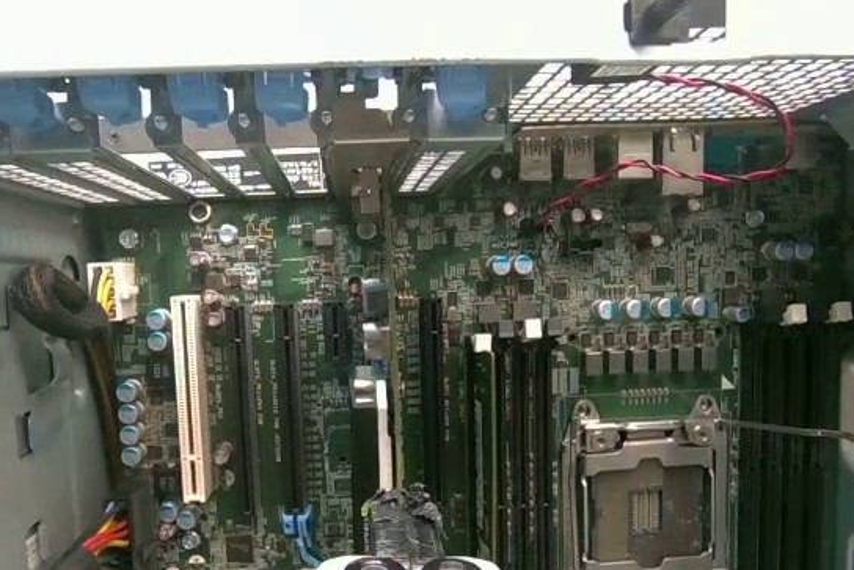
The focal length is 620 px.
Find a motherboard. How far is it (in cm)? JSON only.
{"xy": [487, 355], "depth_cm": 24.5}
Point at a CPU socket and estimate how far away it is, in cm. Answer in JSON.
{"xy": [647, 481], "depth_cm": 27.4}
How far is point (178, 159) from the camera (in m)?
0.172
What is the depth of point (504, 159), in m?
0.254
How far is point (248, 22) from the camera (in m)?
0.111
